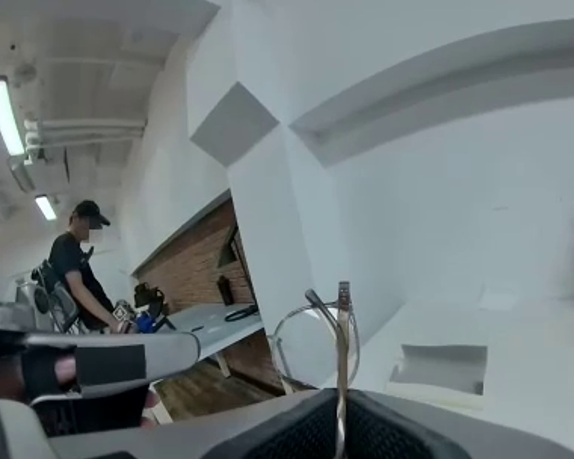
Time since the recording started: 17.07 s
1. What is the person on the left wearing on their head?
a black cap
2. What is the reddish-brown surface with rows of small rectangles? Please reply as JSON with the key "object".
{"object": "brick wall"}
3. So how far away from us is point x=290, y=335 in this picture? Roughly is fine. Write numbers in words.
Eight hundred eighty-four millimetres.
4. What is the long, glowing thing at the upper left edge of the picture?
a ceiling light
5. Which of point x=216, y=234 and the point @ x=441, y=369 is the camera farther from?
Point x=216, y=234.
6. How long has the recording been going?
The recording has been going for 17.07 s.
